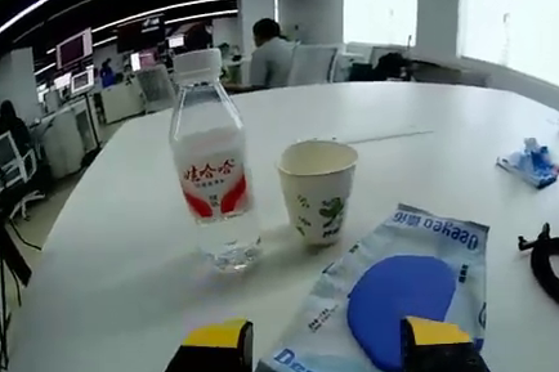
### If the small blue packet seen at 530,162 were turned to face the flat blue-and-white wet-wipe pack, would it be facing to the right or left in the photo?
Left

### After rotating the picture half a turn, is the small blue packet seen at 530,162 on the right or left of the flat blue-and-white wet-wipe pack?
Left

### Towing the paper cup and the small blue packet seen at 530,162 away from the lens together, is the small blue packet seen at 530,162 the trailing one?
No

